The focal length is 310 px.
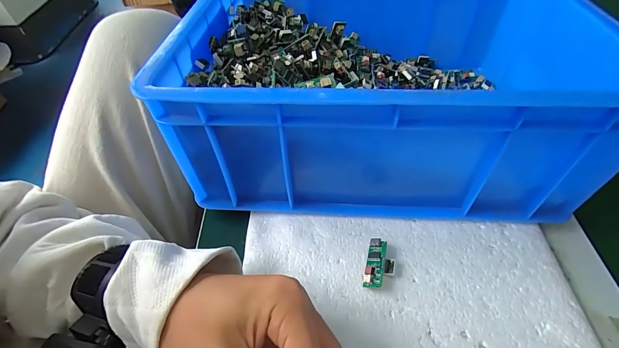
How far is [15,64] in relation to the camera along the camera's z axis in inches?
64.62

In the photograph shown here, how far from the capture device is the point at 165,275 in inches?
7.23

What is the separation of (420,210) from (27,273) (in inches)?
11.76

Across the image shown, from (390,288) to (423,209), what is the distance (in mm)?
75

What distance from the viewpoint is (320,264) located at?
253 millimetres

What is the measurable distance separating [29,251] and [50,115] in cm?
202.3

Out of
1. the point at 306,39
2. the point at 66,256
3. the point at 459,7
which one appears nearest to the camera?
the point at 66,256

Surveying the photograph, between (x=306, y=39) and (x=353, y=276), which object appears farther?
(x=306, y=39)

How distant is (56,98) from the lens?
175.4cm

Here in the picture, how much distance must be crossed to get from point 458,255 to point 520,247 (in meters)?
0.051

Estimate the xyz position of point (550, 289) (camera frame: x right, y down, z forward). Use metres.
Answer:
(0.179, 0.086, 0.232)

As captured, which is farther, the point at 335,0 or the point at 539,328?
the point at 335,0

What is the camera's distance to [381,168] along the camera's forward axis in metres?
0.246

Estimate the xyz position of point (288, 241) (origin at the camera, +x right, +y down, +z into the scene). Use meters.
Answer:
(-0.018, 0.058, 0.267)

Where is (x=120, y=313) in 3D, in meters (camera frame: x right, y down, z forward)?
(-0.111, 0.082, 0.184)

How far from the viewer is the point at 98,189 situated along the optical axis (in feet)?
0.998

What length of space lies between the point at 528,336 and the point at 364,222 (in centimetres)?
13.7

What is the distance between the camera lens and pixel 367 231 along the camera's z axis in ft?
0.884

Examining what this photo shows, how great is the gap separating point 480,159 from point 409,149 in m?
0.052

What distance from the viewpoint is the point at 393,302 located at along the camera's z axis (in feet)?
0.760

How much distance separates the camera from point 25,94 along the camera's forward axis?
1.703 metres

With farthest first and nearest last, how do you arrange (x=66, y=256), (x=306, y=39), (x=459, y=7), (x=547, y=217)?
1. (x=459, y=7)
2. (x=306, y=39)
3. (x=547, y=217)
4. (x=66, y=256)

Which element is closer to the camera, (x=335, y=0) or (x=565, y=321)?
(x=565, y=321)
